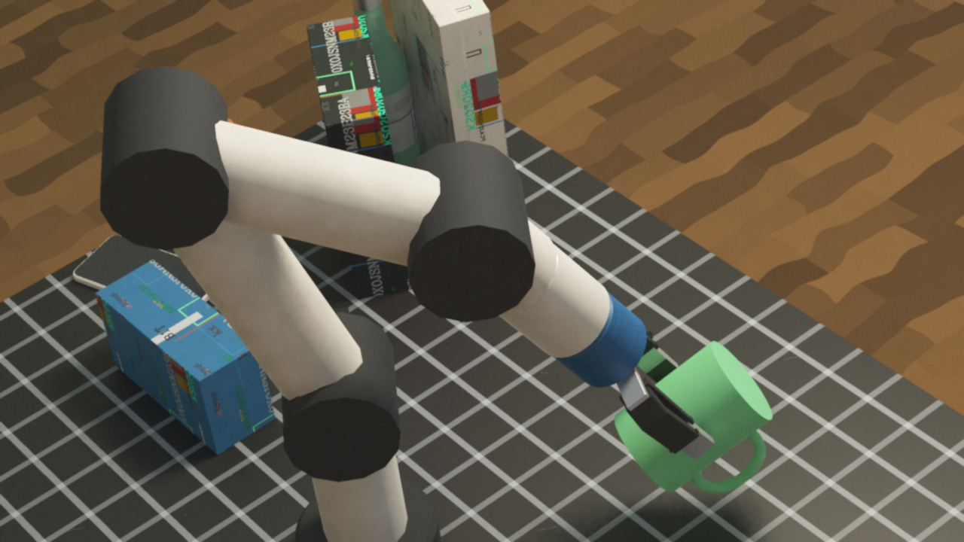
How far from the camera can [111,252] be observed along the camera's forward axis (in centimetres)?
246.8

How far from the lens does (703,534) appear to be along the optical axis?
6.858 feet

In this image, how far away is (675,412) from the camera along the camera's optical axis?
1.97 m

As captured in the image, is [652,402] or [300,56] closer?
[652,402]

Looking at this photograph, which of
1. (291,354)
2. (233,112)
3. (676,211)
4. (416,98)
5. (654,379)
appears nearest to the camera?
(291,354)

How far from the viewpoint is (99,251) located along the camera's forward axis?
247.3 centimetres

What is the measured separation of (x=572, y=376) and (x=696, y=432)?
0.31 metres

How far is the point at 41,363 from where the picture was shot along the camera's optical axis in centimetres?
236.1

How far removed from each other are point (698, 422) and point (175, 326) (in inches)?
20.97

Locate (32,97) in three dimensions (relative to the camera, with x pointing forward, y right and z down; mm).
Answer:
(4116, -787, -304)

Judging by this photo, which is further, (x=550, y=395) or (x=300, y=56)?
(x=300, y=56)

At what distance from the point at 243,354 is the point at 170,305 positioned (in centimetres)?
10.9

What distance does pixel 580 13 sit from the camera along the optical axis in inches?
162.47

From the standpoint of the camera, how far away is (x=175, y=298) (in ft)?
7.42

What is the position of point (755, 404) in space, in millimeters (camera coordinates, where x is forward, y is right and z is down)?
(2015, 234, 115)

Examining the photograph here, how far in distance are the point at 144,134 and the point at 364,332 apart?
1.050 feet

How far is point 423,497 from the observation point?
83.23 inches
